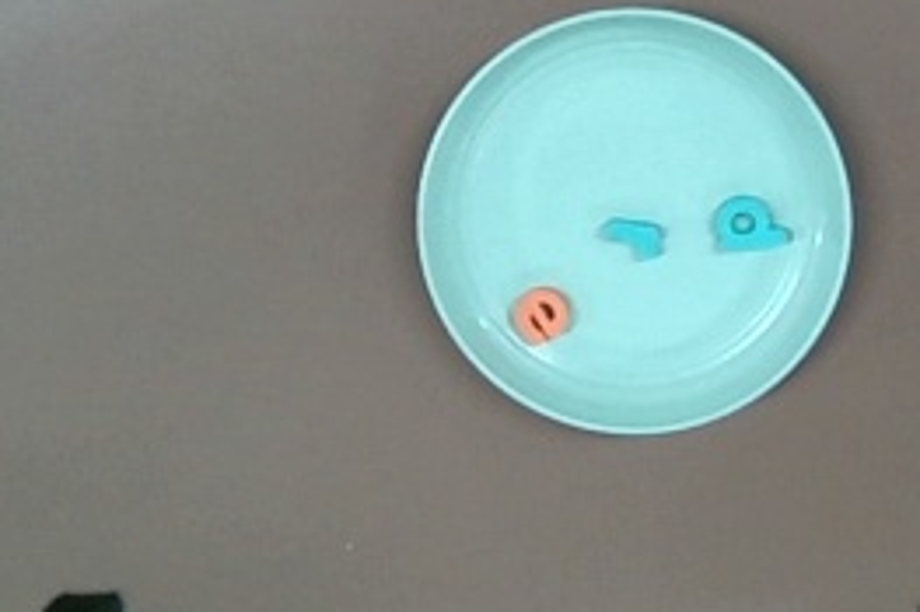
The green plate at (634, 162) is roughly 19.9 centimetres across.
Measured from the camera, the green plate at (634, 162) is 63.7 centimetres away.
